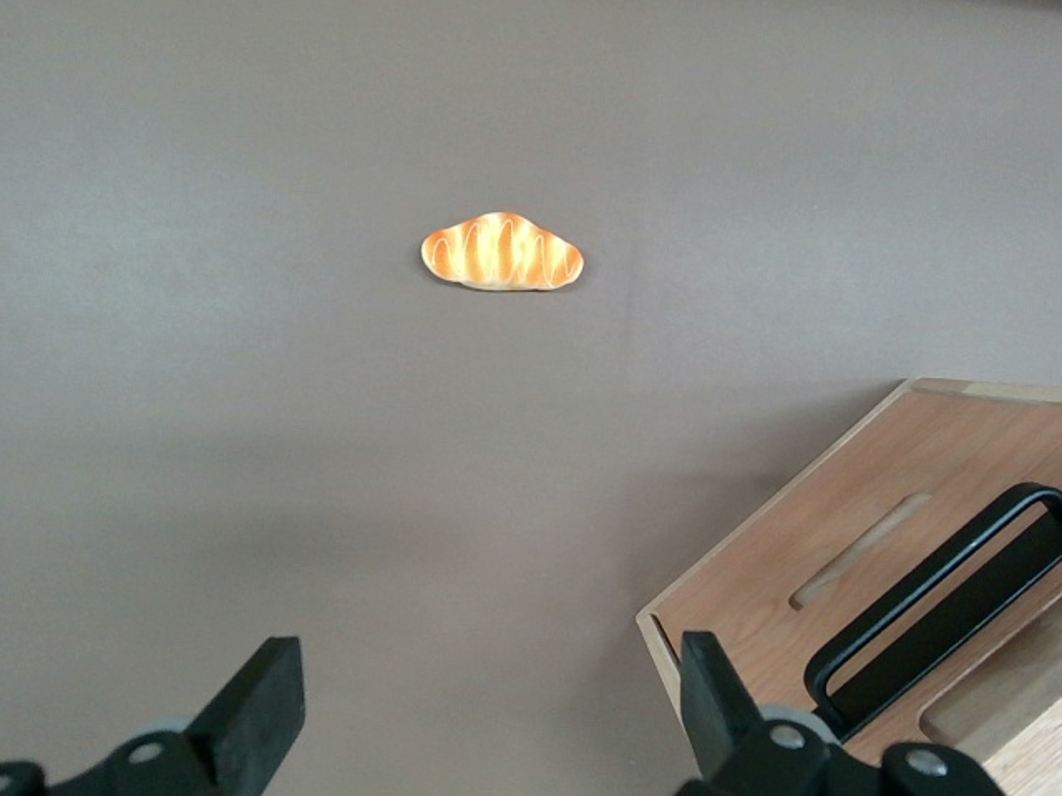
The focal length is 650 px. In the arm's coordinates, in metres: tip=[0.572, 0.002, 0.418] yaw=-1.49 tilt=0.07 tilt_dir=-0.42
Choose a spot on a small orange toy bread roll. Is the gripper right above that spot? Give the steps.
Small orange toy bread roll: at (495, 249)
Where the gripper would land: (504, 418)
Gap right in the picture: about -0.005 m
Gap up in the picture: about 0.142 m
Picture right, in the arm's axes = (cos(yaw), sin(yaw)) = (cos(-1.49), sin(-1.49)) = (0.081, -0.997)
Picture up, in the arm's axes = (-sin(yaw), cos(yaw)) = (0.997, 0.081)
Move = gap right * picture right + gap up * picture up = -0.005 * (0.081, -0.997) + 0.142 * (0.997, 0.081) = (0.141, 0.016) m
Target = tip + move = (0.572, 0.002) + (0.141, 0.016) = (0.713, 0.018) m
Distance to move = sqrt(0.141^2 + 0.016^2) = 0.142 m
Lined up (within 0.02 m)? 0.142 >= 0.02, so no
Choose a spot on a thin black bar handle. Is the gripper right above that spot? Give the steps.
Thin black bar handle: at (1016, 501)
Where the gripper would land: (504, 418)
Gap right in the picture: about 0.264 m
Gap up in the picture: about -0.017 m
Picture right, in the arm's axes = (cos(yaw), sin(yaw)) = (cos(-1.49), sin(-1.49)) = (0.081, -0.997)
Picture up, in the arm's axes = (-sin(yaw), cos(yaw)) = (0.997, 0.081)
Move = gap right * picture right + gap up * picture up = 0.264 * (0.081, -0.997) + (-0.017) * (0.997, 0.081) = (0.004, -0.265) m
Target = tip + move = (0.572, 0.002) + (0.004, -0.265) = (0.576, -0.263) m
Distance to move = sqrt(0.004^2 + (-0.265)^2) = 0.265 m
Lined up (within 0.02 m)? 0.265 >= 0.02, so no
